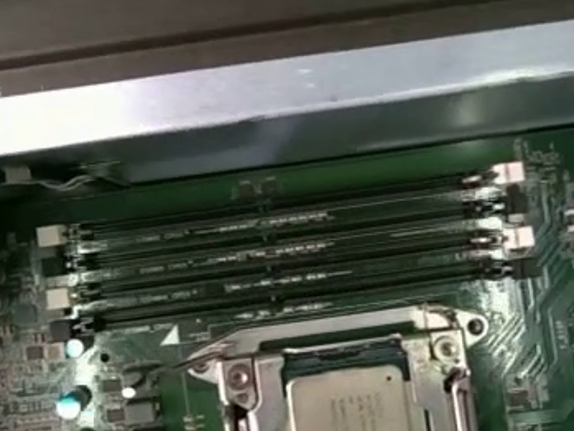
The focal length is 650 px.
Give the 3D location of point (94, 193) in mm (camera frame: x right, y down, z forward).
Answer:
(-66, -8, 219)

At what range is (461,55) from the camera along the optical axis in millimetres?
78

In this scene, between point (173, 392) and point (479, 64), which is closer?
point (479, 64)

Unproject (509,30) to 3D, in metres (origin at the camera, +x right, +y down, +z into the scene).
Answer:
(0.026, -0.022, 0.078)

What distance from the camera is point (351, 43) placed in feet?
0.251

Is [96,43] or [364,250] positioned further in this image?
[364,250]

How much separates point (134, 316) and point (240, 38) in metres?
0.161

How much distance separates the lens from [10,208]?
0.218m

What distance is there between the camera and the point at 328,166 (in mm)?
225

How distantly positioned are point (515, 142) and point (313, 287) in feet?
0.282

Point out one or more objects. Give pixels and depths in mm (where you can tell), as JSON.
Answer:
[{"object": "thin wire lever", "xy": [176, 364]}, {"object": "chip", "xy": [354, 420], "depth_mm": 216}, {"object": "cover plate", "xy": [257, 420], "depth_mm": 216}, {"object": "socket", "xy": [458, 349], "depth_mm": 221}]

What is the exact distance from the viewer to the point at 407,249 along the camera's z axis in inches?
8.86

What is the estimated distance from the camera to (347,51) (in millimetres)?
76

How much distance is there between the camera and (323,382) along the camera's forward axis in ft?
0.708

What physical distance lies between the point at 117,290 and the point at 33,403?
0.161 ft

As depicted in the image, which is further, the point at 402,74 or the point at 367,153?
the point at 367,153

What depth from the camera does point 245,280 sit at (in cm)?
22.2
